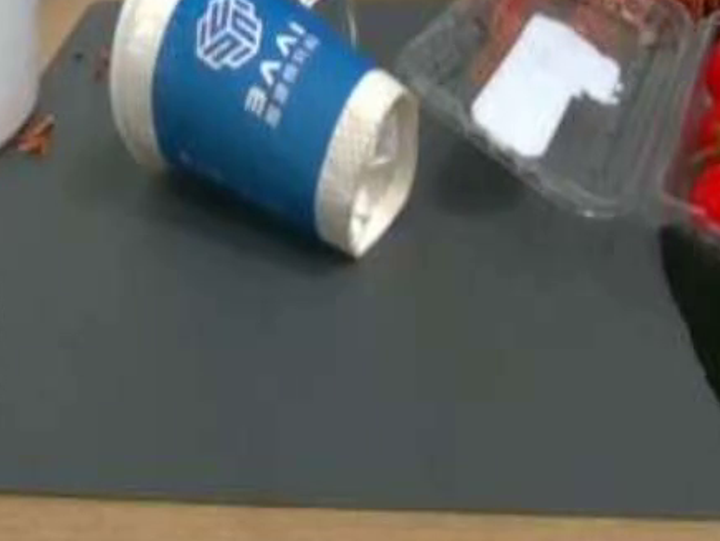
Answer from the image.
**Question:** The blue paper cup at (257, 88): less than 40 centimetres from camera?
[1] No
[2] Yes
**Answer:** 2

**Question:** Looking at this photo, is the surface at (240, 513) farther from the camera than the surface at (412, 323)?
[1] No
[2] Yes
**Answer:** 1

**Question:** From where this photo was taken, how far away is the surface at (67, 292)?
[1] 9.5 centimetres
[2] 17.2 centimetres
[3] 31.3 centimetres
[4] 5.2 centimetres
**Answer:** 3

